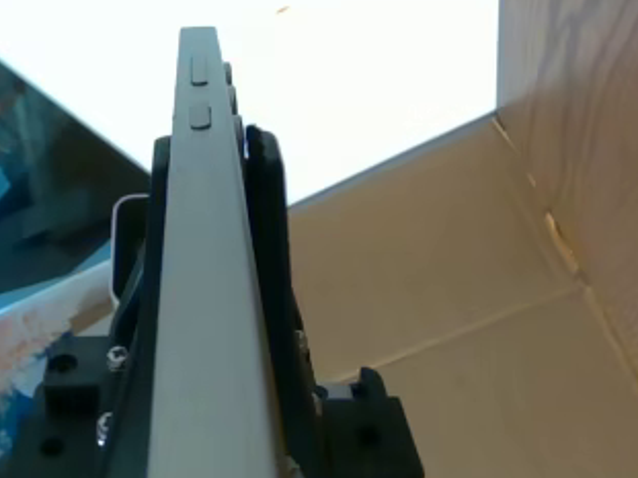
Taking depth into account, what's the distance between pixel [437, 290] and pixel [579, 189]? I need it in millimeters. Format: JSON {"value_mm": 200}
Calculate the distance from pixel [300, 247] to pixel [388, 232]. I need it in millimeters. Format: JSON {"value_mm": 105}
Depth reading at pixel [388, 232]? I need it in millimeters. Format: JSON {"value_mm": 800}
Range to pixel [31, 321]? I need it in millimeters. Format: JSON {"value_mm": 875}
Of the two, pixel [579, 189] and pixel [300, 247], which is closest to the camera? Format: JSON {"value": "pixel [579, 189]"}
How far off is pixel [437, 290] from whoever took this picture? I need it in millimeters. Format: JSON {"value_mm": 772}
am i right that pixel [468, 181] is further from camera than pixel [52, 396]
Format: JSON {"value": true}
How far is it from pixel [468, 181] over to pixel [31, 321]? I need it in millimeters. Format: JSON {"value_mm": 597}
